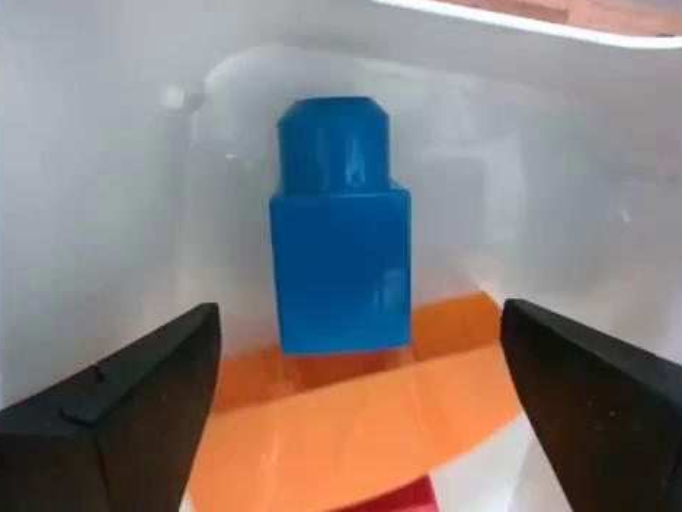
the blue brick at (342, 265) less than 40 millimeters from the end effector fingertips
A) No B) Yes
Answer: B
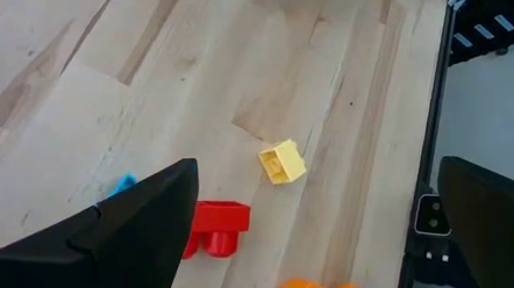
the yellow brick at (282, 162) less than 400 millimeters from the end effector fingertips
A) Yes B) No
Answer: A
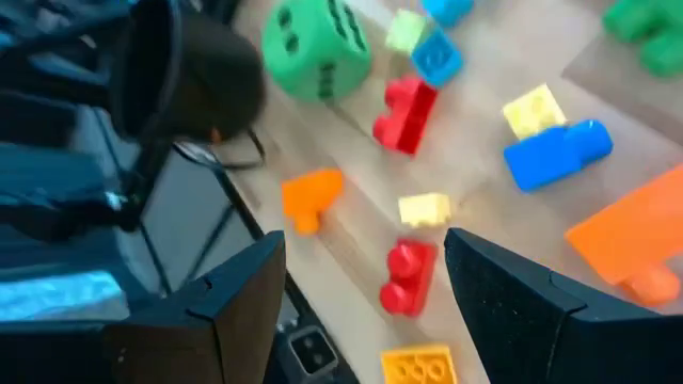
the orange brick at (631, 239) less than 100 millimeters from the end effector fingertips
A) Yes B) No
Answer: B
